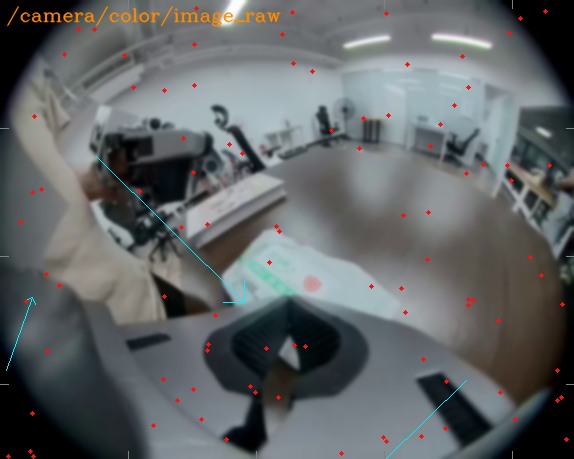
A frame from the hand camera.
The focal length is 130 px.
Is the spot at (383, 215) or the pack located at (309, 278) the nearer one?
pack located at (309, 278)
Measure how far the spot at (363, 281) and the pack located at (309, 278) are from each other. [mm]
59
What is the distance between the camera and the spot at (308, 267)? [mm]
146
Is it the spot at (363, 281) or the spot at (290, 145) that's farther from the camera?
spot at (290, 145)
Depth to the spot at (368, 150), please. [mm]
2837
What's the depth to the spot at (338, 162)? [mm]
478
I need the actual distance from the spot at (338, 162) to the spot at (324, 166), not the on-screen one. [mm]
62
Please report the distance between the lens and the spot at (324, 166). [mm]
477
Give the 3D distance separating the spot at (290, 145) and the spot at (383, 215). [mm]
4119
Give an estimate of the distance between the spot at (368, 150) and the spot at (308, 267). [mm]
3910
